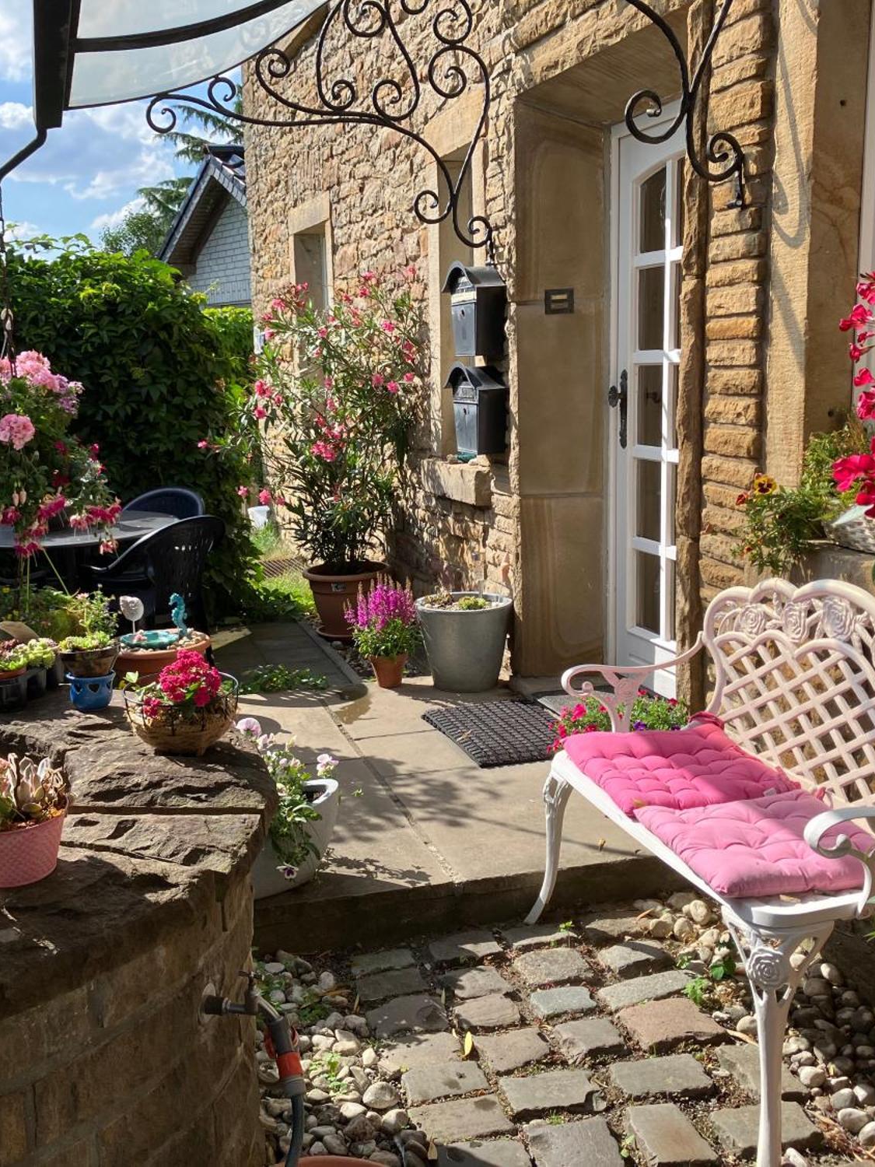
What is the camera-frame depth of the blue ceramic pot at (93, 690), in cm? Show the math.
Edges: (68, 693), (112, 693)
Actual size across the view: about 11.8 cm
Size in the image = 112 - 68 = 44 px
Focal length: about 1170 px
Distance from the camera = focal length * actual size / size in the image = 1170 * 11.8 / 44 = 313.8 cm
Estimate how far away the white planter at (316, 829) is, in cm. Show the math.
Edges: (331, 778), (267, 897)
Actual size across the view: about 40.4 cm
Size in the image = sqrt((331 - 267)^2 + (897 - 778)^2) = 135 px
Distance from the camera = focal length * actual size / size in the image = 1170 * 40.4 / 135 = 350.1 cm
